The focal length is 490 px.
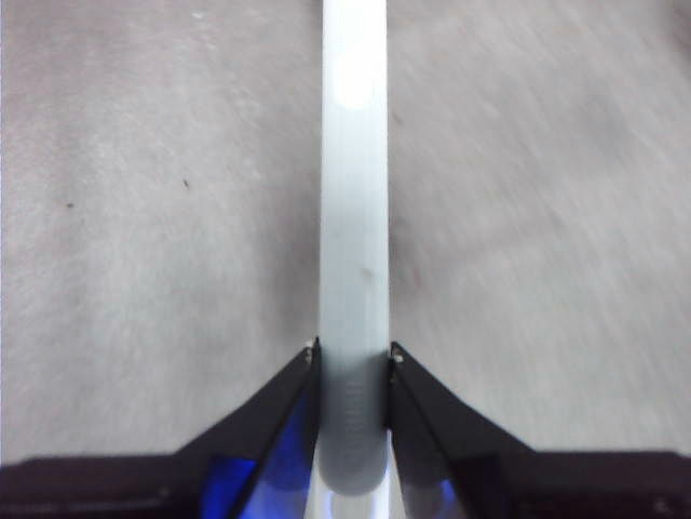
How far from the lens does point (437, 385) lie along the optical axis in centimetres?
10.4

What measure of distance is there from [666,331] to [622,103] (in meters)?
0.159

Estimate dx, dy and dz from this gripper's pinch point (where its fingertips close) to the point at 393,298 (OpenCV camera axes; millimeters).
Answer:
(24, -3, 163)

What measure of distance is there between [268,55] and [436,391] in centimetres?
31.9

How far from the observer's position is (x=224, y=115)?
0.339m

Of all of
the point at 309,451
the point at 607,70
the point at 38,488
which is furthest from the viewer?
the point at 607,70

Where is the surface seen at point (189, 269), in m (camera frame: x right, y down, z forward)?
(-0.101, 0.006, 0.303)

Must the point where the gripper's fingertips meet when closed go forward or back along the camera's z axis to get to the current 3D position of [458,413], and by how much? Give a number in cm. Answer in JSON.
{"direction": "back", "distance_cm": 4.1}

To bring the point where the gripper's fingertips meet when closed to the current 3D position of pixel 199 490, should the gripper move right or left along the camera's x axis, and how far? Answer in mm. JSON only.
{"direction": "left", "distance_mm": 17}

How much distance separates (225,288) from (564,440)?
21.2cm

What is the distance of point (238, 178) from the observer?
0.323 m

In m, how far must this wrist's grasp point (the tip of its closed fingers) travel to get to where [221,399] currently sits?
0.171

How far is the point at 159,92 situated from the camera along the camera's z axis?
13.58 inches

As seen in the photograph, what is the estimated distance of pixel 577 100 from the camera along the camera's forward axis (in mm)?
342

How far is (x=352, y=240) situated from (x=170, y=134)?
0.260 m

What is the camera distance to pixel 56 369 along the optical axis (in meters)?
0.284

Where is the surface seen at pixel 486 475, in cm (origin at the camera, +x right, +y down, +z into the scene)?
(1.7, 2.8, 6.4)

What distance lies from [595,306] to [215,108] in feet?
0.914

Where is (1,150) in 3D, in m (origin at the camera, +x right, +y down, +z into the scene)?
(-0.237, -0.074, 0.331)

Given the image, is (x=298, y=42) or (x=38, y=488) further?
(x=298, y=42)

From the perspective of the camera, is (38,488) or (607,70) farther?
(607,70)

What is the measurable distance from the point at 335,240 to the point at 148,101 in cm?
28.2

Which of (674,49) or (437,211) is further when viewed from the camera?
(674,49)

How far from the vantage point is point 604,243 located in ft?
1.011

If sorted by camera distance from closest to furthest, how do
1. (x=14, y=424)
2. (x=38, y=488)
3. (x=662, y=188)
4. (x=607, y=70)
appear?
(x=38, y=488)
(x=14, y=424)
(x=662, y=188)
(x=607, y=70)

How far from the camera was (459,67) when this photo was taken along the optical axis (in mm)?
351

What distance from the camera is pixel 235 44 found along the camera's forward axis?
358 millimetres
